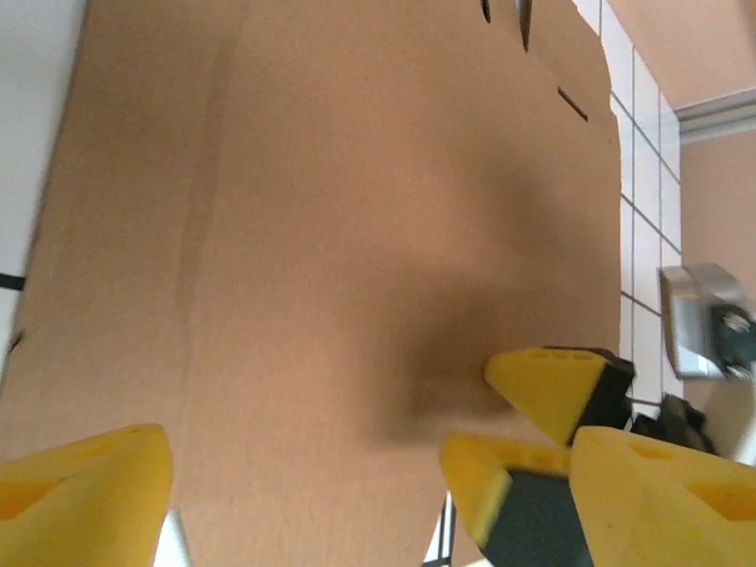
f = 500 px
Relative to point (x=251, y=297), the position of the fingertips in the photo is lower.
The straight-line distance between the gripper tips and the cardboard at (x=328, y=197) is 14 centimetres.
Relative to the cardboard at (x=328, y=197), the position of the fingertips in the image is lower.
